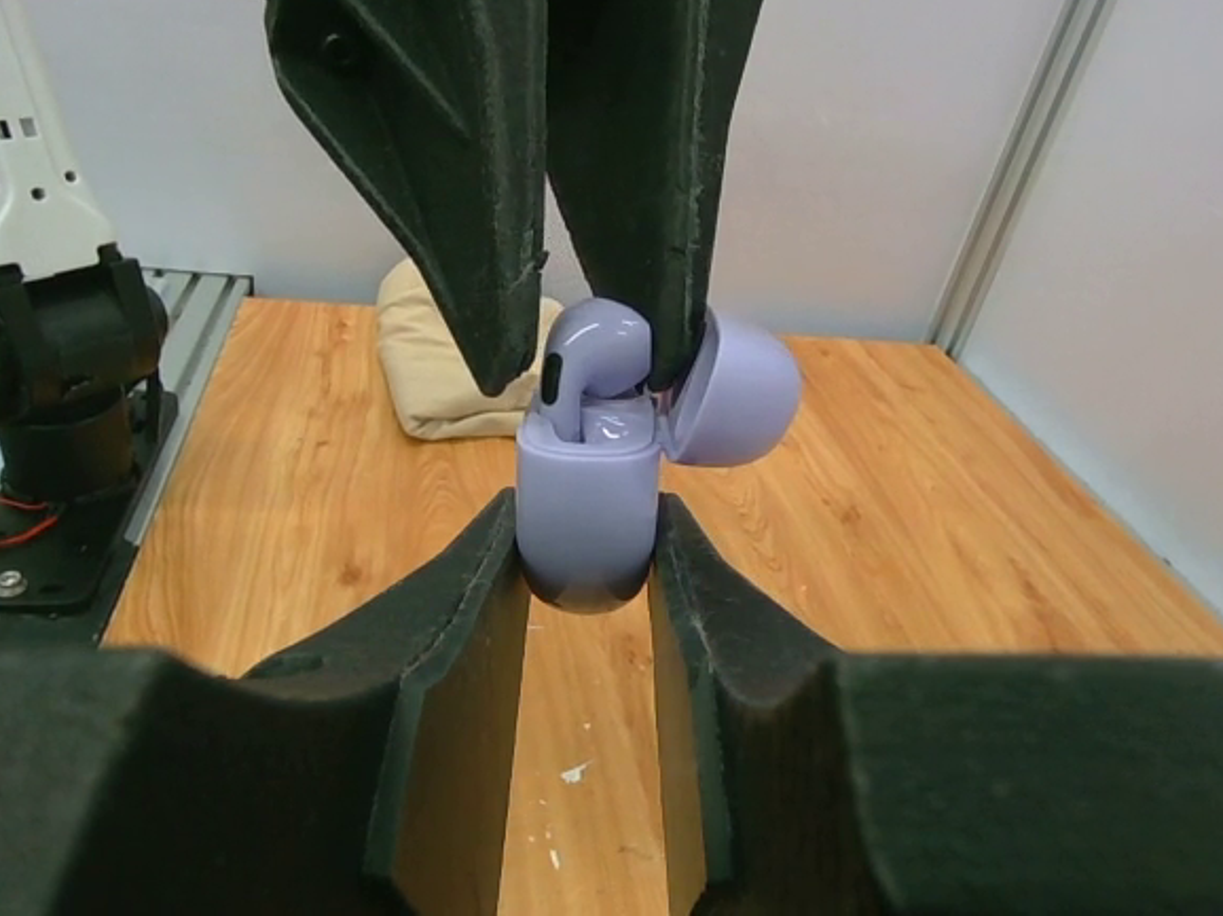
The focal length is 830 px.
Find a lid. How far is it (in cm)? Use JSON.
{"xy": [733, 392], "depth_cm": 11.6}
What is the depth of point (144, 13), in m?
0.623
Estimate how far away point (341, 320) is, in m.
0.721
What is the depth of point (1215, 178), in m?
0.632
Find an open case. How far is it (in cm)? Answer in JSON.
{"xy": [582, 540], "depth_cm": 11.1}
